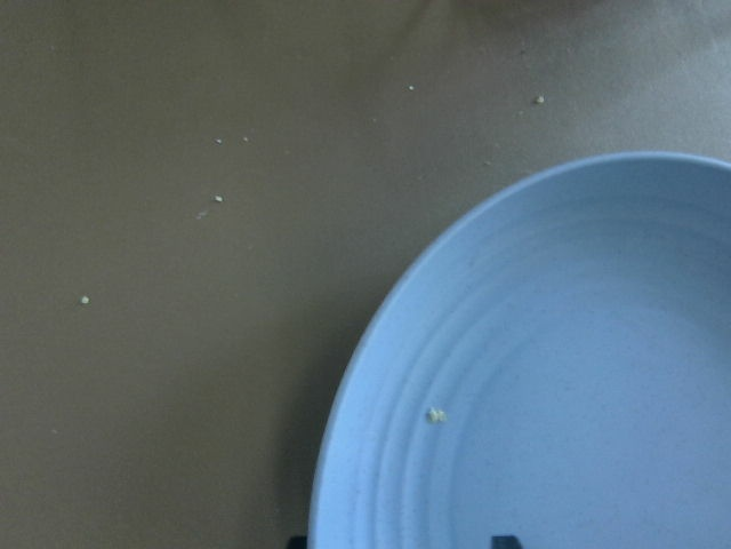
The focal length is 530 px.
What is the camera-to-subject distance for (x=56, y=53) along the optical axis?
166 millimetres

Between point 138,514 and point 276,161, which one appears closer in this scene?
point 138,514

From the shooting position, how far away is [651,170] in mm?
170

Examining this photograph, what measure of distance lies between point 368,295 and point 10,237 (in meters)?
0.108

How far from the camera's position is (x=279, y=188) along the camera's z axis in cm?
17.3

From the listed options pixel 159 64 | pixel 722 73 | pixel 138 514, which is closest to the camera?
pixel 138 514

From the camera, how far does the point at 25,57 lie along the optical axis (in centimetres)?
16.4

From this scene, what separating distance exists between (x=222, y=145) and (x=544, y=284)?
0.115 m

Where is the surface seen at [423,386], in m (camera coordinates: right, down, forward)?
(0.017, 0.033, 0.160)

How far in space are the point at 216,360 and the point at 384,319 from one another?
0.055m

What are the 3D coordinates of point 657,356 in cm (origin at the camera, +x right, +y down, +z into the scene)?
(10.2, 2.8, 18.6)

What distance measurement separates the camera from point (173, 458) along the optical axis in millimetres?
154

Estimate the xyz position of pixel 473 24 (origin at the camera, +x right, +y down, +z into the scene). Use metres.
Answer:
(0.040, -0.093, 0.196)

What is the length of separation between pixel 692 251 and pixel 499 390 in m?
0.087

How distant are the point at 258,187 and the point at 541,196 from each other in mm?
89

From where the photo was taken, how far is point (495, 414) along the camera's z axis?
0.170 m

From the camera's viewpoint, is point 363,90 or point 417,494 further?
point 363,90

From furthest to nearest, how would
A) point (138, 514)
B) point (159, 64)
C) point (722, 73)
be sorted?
1. point (722, 73)
2. point (159, 64)
3. point (138, 514)

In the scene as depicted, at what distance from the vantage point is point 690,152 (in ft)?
0.679

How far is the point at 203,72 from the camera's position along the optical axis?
0.570 feet

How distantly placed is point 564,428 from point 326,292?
91 mm

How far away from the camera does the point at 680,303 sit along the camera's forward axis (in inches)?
7.46

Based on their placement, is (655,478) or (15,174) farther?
(655,478)
